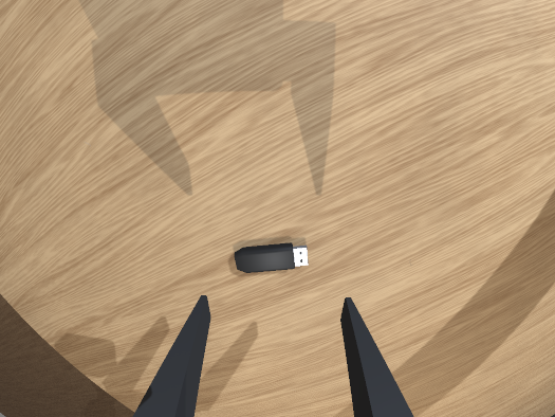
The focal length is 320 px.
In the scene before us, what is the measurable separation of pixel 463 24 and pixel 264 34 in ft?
0.376

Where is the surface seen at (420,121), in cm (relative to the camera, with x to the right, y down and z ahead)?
(8.3, -5.1, 16.8)

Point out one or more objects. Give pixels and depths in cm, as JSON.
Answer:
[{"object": "plug", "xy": [271, 257], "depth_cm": 20.1}]

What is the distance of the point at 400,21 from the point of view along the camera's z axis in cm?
14.3

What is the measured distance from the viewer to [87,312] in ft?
0.787

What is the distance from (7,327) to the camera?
140.2cm

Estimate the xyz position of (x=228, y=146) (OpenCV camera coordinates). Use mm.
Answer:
(-27, -35, 176)

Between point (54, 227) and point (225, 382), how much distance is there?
0.213 metres

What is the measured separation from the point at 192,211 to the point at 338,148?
0.316ft

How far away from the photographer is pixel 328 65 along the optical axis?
0.156 metres

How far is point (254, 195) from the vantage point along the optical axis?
7.48 inches

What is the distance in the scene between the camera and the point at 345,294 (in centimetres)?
22.6

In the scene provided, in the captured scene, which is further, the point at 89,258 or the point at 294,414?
the point at 294,414

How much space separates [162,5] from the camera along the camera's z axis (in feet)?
0.457

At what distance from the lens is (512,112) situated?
16.2cm

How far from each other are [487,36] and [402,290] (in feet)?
0.615
